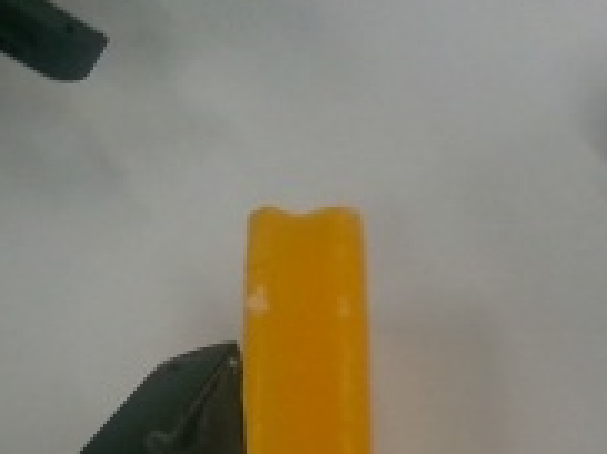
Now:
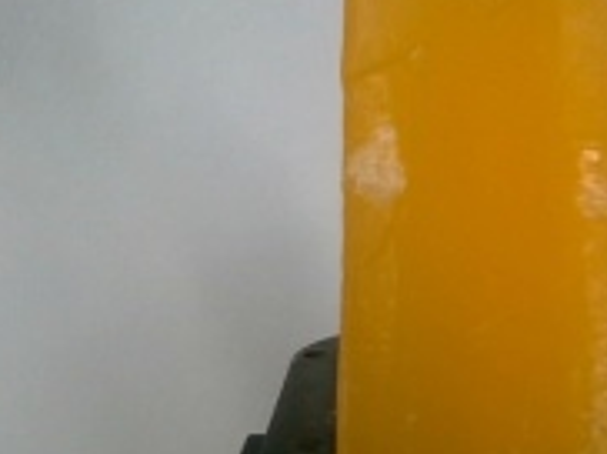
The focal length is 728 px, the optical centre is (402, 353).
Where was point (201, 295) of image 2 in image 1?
[452, 193]
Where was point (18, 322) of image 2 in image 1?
hidden
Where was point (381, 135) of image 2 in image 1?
moved
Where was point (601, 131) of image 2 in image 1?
moved
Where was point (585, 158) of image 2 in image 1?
moved
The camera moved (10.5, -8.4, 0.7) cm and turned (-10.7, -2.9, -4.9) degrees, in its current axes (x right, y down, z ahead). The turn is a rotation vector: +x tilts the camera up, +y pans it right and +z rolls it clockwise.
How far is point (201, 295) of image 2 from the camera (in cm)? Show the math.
Match in image 1: (452, 193)
Lens distortion: small
Corrected for the turn = (452, 193) rotated by (10.7, 2.9, 4.9) degrees = (514, 48)
Parallax in x = 514 - 201 = 313 px
Pixels from centre = 514 - 402 = 112 px
Depth = (focal length * move right - pixels from centre * move ahead) / parallax = (728 * 10.5 - 112 * 0.7) / 313 = (7644 - 78.4) / 313 = 7565.6 / 313 = 24.2 cm
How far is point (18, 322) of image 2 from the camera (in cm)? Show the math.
Match in image 1: hidden, so can't triangulate
Depth by eye: about 23.9 cm
